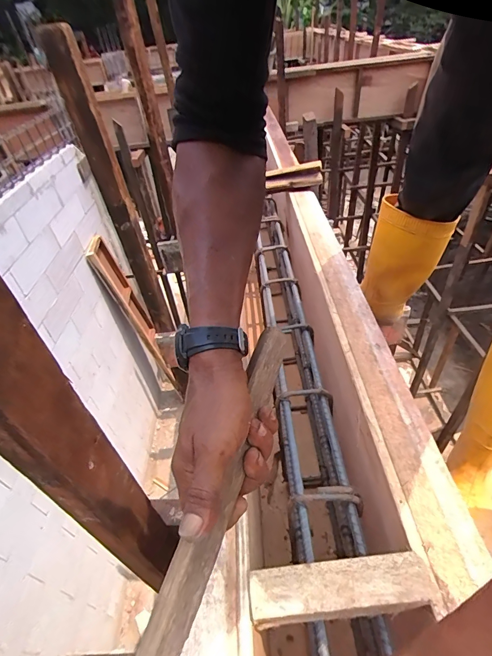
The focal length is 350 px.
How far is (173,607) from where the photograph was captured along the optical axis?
0.717ft

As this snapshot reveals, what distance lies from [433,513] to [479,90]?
0.533 meters

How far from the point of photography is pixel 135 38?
1018mm

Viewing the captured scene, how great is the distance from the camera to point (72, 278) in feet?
8.440

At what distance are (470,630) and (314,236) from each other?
67.7cm

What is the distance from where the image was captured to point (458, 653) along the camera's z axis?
0.187 m

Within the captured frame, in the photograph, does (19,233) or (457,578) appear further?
(19,233)

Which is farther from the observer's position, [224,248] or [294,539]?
[294,539]

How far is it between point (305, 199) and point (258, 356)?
0.691 m

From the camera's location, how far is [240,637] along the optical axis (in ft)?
0.953

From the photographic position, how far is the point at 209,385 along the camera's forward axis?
0.265 meters

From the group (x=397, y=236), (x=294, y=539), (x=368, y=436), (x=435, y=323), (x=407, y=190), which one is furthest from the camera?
(x=435, y=323)

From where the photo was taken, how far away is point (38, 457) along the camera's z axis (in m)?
0.326

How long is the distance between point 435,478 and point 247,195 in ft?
1.146

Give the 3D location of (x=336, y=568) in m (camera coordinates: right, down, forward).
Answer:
(0.080, 0.213, 0.307)

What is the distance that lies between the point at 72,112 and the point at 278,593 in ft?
2.615

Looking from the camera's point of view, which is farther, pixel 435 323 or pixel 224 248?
pixel 435 323

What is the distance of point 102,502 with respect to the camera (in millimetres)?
411

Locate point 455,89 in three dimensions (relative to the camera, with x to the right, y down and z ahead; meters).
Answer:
(0.304, -0.345, 0.501)

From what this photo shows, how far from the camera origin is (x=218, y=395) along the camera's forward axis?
0.851ft

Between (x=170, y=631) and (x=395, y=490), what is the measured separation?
255mm

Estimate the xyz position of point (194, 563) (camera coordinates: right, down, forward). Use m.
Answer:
(-0.035, 0.158, 0.233)

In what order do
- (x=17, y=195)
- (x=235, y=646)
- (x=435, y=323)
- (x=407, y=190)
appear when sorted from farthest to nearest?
(x=435, y=323) > (x=17, y=195) > (x=407, y=190) > (x=235, y=646)
